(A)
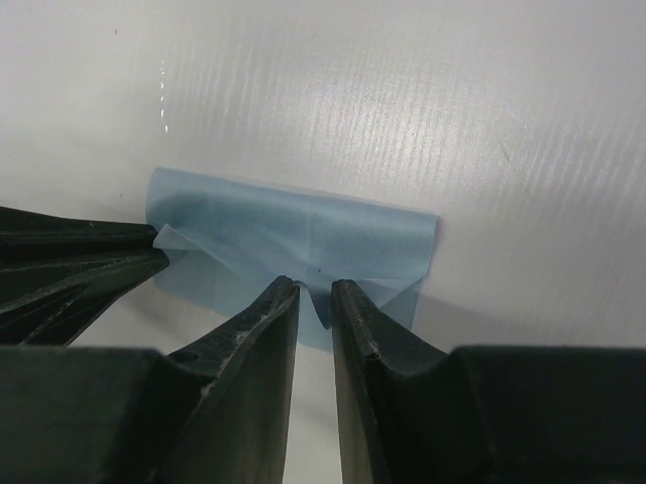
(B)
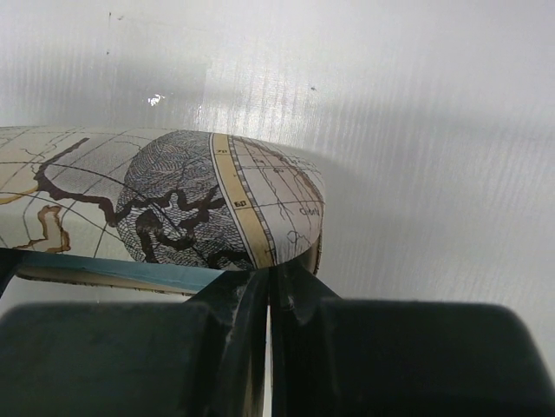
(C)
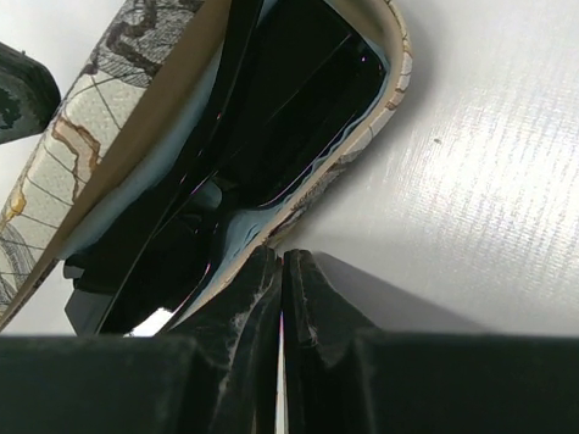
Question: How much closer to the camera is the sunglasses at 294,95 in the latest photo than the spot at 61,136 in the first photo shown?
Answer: 98 millimetres

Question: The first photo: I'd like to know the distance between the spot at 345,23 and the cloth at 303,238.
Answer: approximately 89 millimetres

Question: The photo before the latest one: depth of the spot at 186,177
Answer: approximately 78 millimetres

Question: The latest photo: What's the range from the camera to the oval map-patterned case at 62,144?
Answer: approximately 109 millimetres

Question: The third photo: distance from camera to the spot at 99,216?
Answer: approximately 131 millimetres

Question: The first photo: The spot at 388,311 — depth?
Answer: approximately 162 millimetres

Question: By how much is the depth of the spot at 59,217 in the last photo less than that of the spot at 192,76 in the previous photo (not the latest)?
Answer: 37 millimetres

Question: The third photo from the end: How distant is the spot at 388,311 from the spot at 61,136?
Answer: approximately 209 millimetres

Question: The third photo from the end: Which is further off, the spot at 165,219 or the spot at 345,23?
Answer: the spot at 165,219

